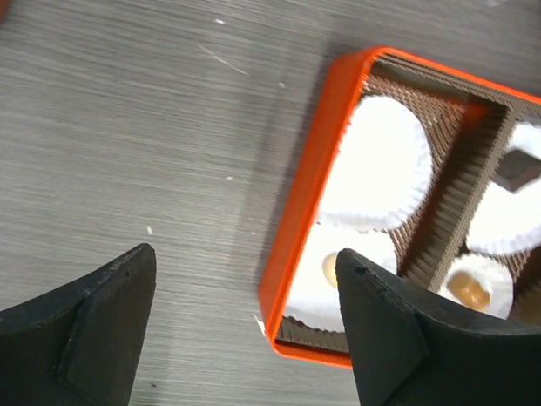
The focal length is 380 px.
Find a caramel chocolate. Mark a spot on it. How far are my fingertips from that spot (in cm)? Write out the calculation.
Where the fingertips would meet: pixel (244, 254), depth ≈ 14.9 cm
Caramel chocolate: pixel (521, 167), depth ≈ 25.8 cm
Forward = object depth - fingertip depth = 25.8 - 14.9 = 10.9 cm
Right of the fingertips ≈ 19.0 cm
Down from the fingertips ≈ -4.6 cm
Total distance = sqrt(forward^2 + right^2 + down^2) = sqrt(10.9^2 + 19.0^2 + (-4.6)^2) = 22.4 cm
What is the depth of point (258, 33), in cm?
24.0
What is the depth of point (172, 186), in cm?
26.5
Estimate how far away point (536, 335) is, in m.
0.044
